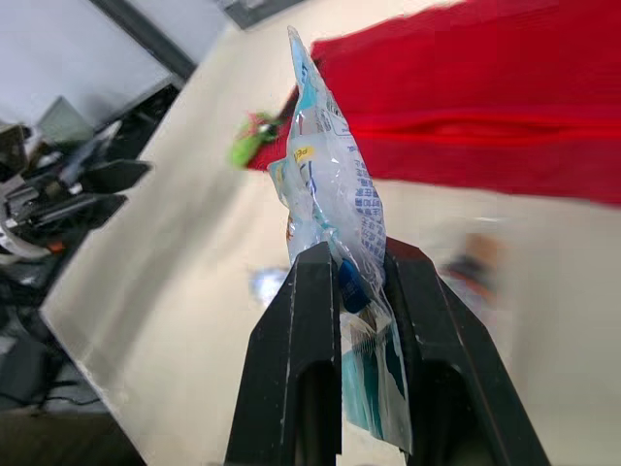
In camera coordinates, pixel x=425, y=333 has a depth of 6.3 centimetres.
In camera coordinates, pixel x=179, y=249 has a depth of 42.6 centimetres.
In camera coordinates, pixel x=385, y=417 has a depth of 7.9 centimetres.
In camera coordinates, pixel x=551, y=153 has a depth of 20.0 centimetres.
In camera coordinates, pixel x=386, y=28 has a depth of 37.6 centimetres.
